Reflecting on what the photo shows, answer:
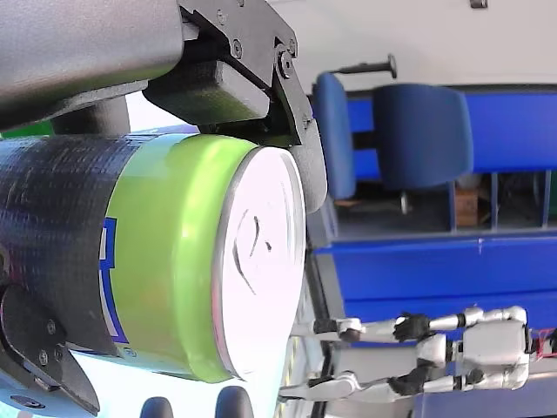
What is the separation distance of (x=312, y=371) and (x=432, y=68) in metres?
1.692

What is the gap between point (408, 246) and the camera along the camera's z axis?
8.872 ft

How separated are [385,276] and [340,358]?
0.563 metres

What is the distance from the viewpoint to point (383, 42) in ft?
7.677

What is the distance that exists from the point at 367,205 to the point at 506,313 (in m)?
1.270

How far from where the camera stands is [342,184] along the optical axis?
6.797 ft

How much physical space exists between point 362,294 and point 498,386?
1.485 meters

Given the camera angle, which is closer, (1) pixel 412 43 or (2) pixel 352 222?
(1) pixel 412 43

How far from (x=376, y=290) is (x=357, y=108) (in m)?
1.217

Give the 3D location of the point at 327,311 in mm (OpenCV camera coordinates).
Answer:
(551, 437, 3508)

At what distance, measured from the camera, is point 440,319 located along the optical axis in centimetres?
216.7

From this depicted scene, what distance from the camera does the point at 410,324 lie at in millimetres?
2177

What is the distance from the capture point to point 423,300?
331.3cm

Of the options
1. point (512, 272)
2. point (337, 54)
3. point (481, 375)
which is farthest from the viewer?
point (512, 272)

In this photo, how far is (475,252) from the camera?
2784 mm

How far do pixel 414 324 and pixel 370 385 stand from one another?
0.302 meters

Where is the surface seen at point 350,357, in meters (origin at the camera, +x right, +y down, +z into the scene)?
(0.675, 0.703, 3.378)

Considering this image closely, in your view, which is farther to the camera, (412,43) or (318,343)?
(318,343)

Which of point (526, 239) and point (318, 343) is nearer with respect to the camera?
point (526, 239)

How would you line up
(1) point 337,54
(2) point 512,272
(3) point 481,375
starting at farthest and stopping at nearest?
(2) point 512,272 → (1) point 337,54 → (3) point 481,375

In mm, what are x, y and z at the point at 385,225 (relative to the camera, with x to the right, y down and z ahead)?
(828, -72, 3177)

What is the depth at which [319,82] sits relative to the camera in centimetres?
199.5

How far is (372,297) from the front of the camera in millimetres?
3404
